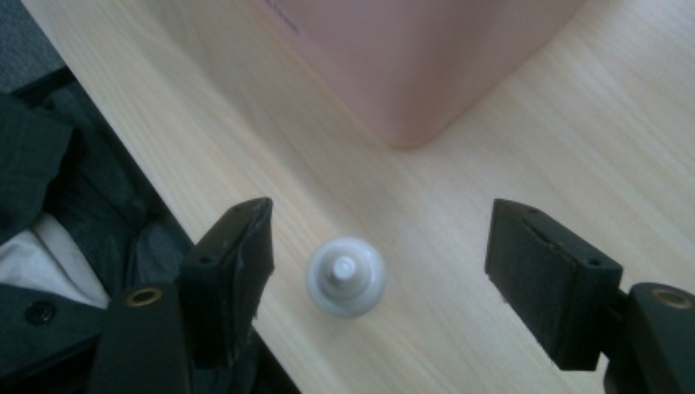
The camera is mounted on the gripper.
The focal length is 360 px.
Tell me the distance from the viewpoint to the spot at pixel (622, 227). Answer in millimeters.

Maybe 189 mm.

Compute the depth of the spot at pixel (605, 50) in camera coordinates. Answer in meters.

I'd say 0.22 m.

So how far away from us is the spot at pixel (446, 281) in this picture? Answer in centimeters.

It's about 18 cm away.

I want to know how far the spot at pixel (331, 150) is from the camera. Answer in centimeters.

It's 20 cm away.

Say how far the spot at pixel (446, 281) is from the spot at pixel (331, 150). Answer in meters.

Somewhere around 0.09 m.

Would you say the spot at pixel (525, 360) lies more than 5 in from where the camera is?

Yep.

